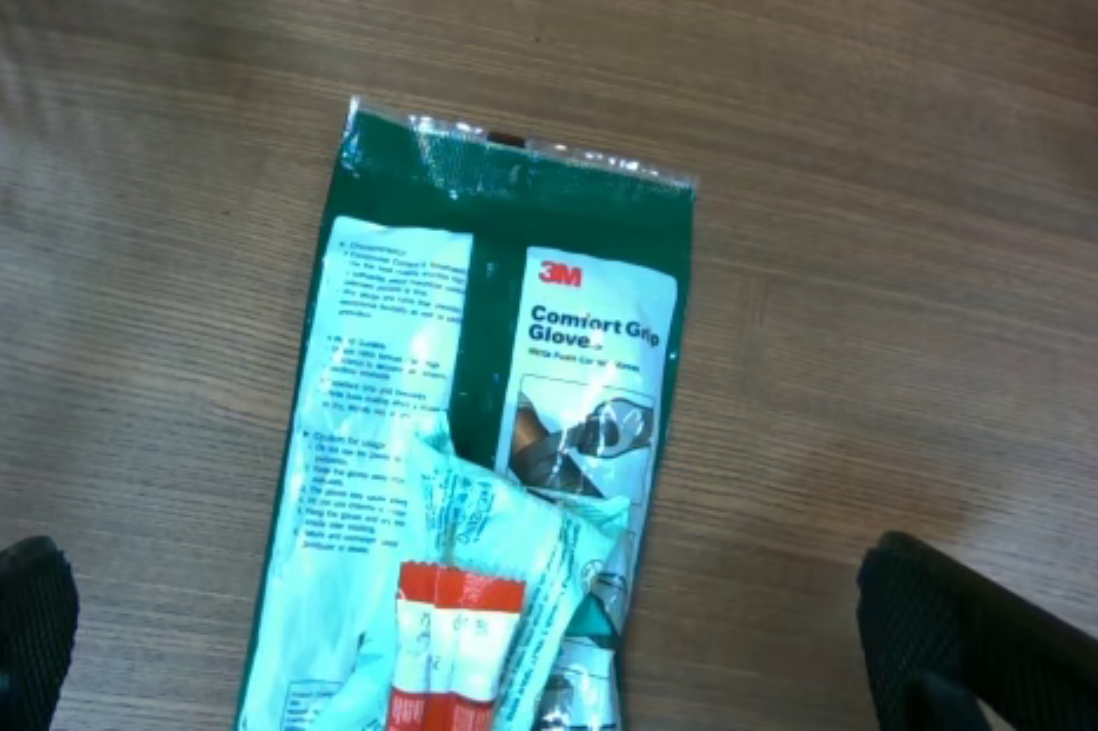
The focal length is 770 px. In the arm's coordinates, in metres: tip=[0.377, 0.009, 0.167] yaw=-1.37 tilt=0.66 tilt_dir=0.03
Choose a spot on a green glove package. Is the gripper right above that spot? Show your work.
Green glove package: pixel (499, 294)
Where the gripper would land: (412, 509)
Error right in the image ≈ 0.031 m
Error up in the image ≈ 0.072 m
Image right, in the arm's axes = (cos(yaw), sin(yaw)) = (cos(-1.37), sin(-1.37)) = (0.199, -0.980)
Image up, in the arm's axes = (-sin(yaw), cos(yaw)) = (0.980, 0.199)
Move = error right · image right + error up · image up = 0.031 · (0.199, -0.980) + 0.072 · (0.980, 0.199) = (0.077, -0.016) m
New position = tip + move = (0.377, 0.009) + (0.077, -0.016) = (0.454, -0.007) m
Length of the move = √(0.077² + (-0.016)²) = 0.079 m
Lined up (within 0.02 m)? 0.079 ≥ 0.02, so no
